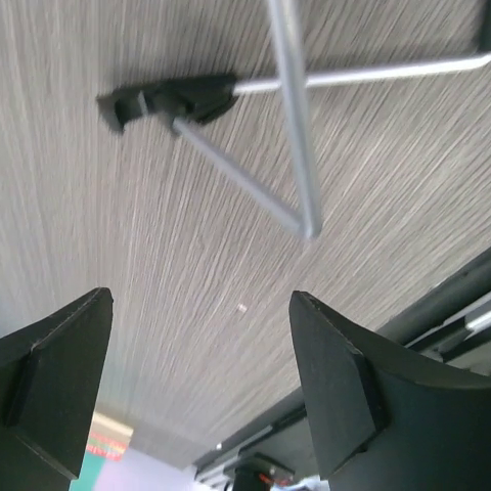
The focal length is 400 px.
Before grasping the rod at pixel (x=452, y=65), should you move the gripper right? Return a boolean. True
How far must the end effector move forward until its tips are level with the rod at pixel (x=452, y=65)? About 0.079 m
